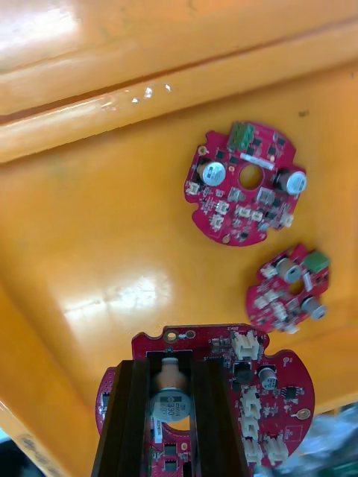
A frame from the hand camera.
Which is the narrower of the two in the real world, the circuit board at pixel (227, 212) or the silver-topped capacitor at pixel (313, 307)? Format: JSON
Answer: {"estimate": "silver-topped capacitor"}
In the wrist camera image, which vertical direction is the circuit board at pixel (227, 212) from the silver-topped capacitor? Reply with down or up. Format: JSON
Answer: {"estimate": "up"}
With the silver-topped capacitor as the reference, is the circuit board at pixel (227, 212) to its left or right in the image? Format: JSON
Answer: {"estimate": "left"}
